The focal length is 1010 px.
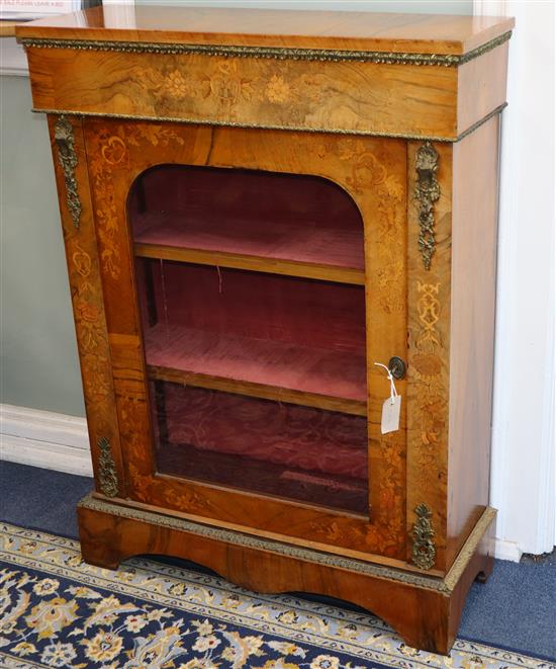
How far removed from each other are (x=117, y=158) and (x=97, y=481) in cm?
60

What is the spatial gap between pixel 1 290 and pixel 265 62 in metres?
1.02

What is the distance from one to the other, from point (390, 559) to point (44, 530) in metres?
0.76

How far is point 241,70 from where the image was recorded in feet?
4.57

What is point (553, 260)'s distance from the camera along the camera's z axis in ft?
5.41

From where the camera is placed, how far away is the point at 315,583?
167cm

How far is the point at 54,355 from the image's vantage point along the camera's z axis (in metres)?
2.18

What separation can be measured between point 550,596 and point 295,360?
62 centimetres

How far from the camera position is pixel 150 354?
169 centimetres

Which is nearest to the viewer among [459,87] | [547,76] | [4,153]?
[459,87]

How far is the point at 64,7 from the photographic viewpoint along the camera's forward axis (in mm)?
1820

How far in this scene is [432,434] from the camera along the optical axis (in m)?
1.51

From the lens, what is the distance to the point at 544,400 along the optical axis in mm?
1738

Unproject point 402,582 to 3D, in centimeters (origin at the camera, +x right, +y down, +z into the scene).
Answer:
(20, 39, 160)

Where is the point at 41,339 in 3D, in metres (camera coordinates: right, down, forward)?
(-0.51, 0.01, 2.17)

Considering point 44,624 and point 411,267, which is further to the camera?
point 44,624

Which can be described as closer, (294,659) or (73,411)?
(294,659)

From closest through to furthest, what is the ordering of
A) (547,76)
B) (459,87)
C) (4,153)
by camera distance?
(459,87) < (547,76) < (4,153)

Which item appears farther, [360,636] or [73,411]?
[73,411]

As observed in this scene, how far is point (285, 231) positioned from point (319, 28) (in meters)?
0.31

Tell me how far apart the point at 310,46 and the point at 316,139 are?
13 centimetres

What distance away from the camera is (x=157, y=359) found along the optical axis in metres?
1.69

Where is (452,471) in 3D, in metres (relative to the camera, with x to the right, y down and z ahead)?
(0.27, 0.21, 1.54)
